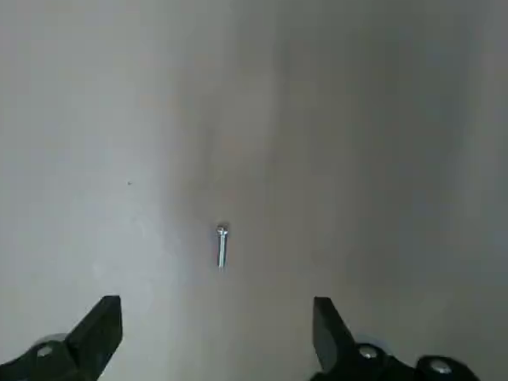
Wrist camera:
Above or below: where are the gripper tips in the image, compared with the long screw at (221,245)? below
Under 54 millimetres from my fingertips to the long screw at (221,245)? no
